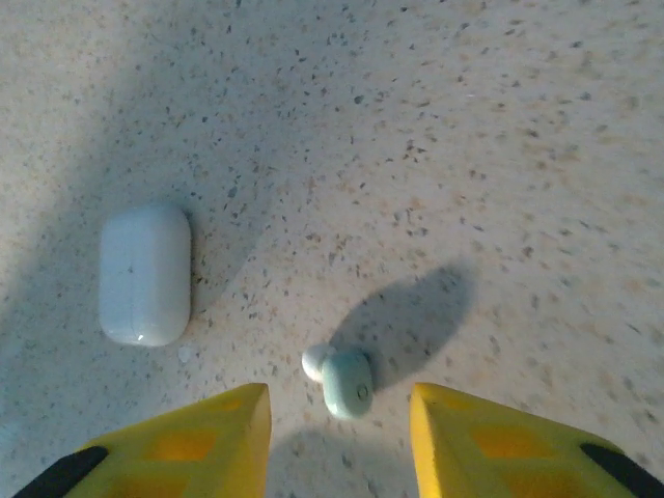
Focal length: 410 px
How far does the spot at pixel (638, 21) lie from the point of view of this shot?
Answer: Depth: 4.3in.
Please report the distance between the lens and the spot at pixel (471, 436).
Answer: I'd say 2.7in.
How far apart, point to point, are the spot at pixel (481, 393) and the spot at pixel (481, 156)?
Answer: It's about 2.8in.
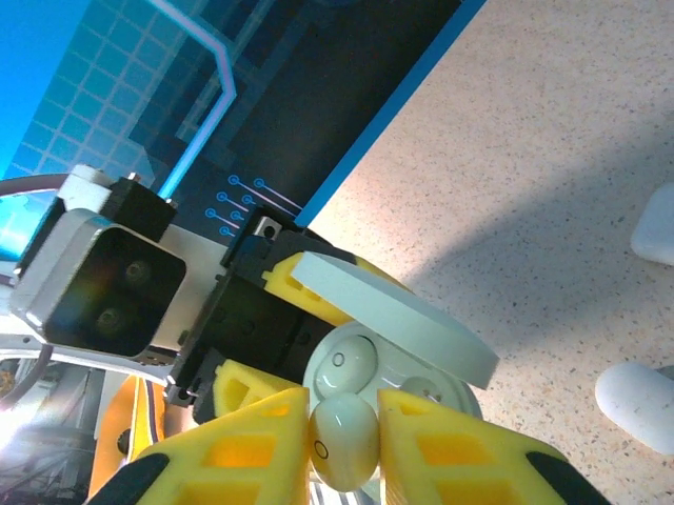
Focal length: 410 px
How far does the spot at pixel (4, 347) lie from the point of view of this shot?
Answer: Depth: 14.2in.
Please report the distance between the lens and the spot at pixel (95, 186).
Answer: I'd say 6.6in.
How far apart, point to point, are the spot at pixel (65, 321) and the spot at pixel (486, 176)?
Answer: It's about 16.3in.
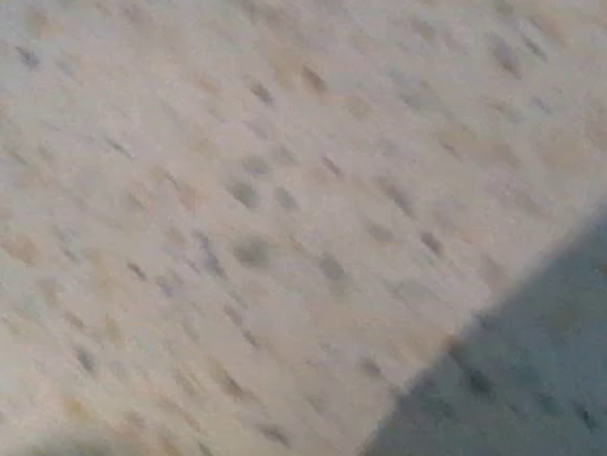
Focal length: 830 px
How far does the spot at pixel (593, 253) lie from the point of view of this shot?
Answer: Depth: 3.4in.
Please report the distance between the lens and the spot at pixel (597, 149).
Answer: I'd say 3.4in.
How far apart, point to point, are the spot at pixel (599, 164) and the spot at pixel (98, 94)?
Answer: It's about 2.3in.
